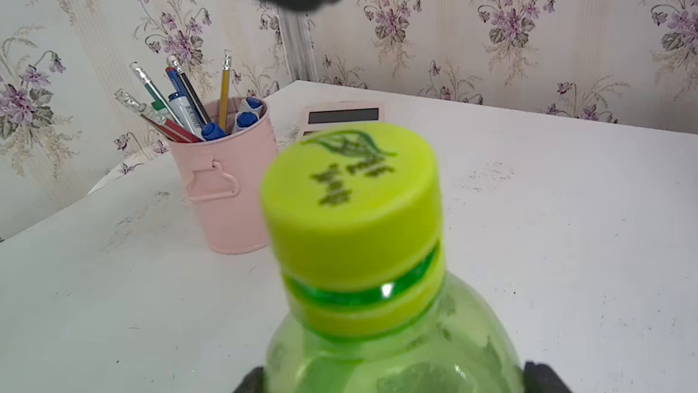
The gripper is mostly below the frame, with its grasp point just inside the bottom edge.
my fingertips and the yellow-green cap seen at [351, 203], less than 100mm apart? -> Yep
